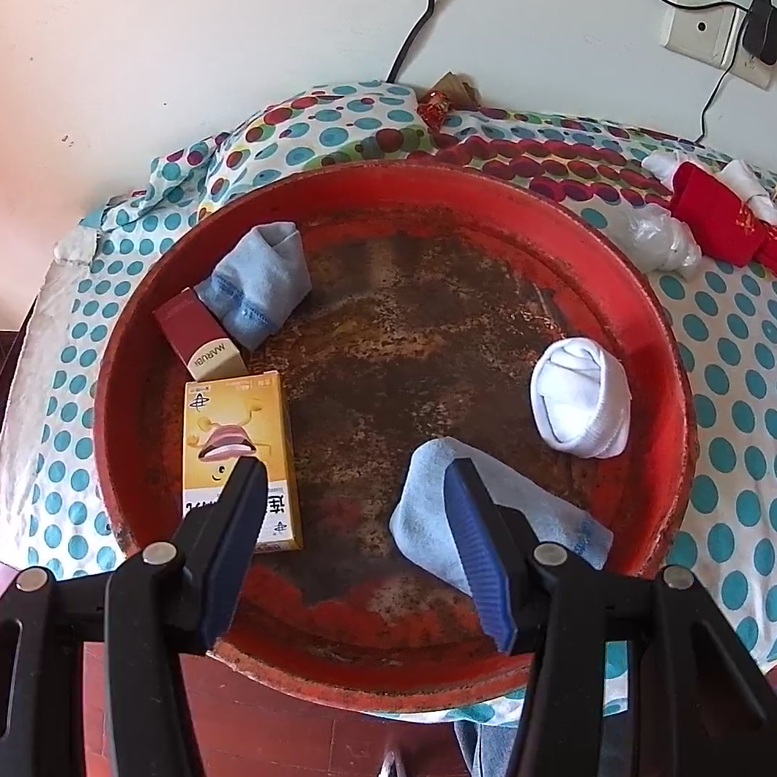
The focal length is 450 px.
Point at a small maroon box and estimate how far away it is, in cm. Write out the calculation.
Location: (197, 339)
Opposite edges: (177, 356), (222, 327)
Span in the image = sqrt((222 - 177)^2 + (356 - 327)^2) = 54 px
Real span ≈ 3.0 cm
Depth = focal length * real span / span in the image = 450 * 3.0 / 54 = 25.0 cm
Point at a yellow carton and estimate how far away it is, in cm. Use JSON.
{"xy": [233, 427], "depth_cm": 20.5}
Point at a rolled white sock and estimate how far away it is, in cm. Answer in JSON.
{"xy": [581, 398], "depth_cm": 19.1}
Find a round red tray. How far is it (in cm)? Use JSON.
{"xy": [120, 354], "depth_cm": 22.5}
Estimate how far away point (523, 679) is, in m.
0.130
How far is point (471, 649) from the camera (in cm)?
16.7
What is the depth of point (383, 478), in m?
0.219
